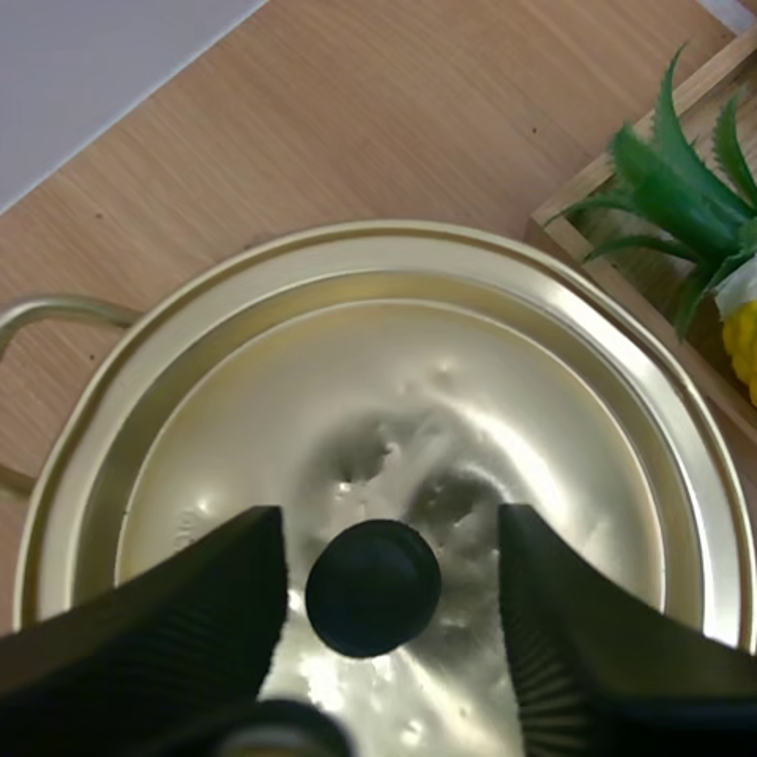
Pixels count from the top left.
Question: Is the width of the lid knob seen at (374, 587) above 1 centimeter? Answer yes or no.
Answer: yes

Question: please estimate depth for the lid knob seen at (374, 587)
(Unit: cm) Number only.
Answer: 11.6

